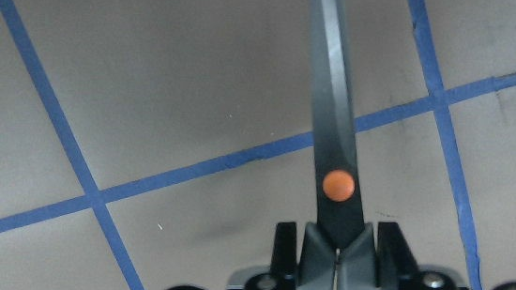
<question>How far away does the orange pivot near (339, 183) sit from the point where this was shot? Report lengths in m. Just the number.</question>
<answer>0.142</answer>
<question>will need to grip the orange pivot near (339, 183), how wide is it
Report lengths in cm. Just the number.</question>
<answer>1.0</answer>
